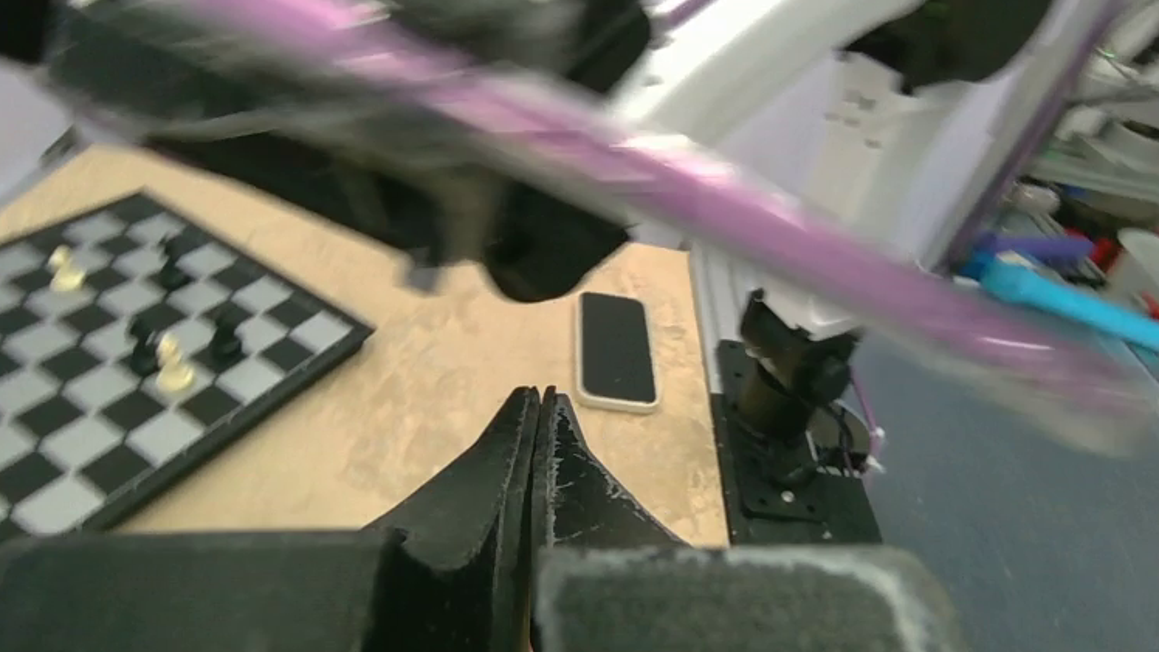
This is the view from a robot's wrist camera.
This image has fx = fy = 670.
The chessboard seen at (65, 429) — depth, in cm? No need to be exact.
45 centimetres
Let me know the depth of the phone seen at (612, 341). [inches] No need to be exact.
25 inches
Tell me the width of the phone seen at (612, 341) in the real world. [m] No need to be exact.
0.07 metres
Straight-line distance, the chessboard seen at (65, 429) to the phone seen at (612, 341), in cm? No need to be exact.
44 centimetres
